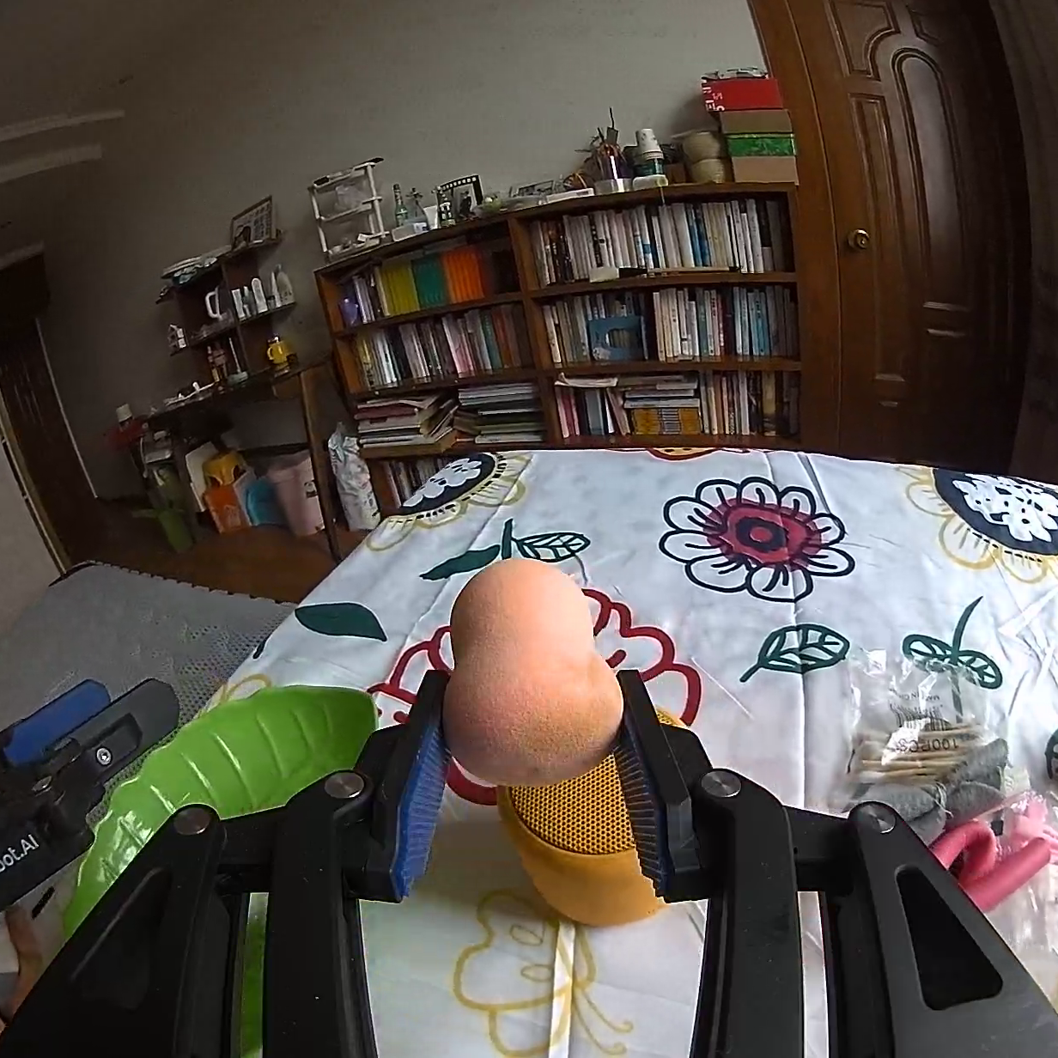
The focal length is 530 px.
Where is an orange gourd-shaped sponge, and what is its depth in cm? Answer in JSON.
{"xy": [530, 685], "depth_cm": 9.9}
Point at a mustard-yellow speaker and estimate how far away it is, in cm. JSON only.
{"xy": [586, 844], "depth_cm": 13.6}
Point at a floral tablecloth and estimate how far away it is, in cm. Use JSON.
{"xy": [749, 544], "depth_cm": 36.7}
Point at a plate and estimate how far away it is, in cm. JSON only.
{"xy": [234, 767], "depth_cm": 25.4}
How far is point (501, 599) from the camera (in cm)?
11.4
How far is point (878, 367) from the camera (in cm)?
135.1
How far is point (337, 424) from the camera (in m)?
1.980
